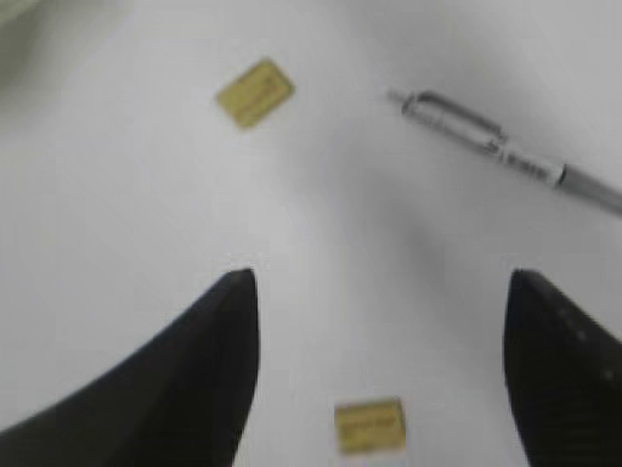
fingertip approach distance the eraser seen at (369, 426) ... 135 mm
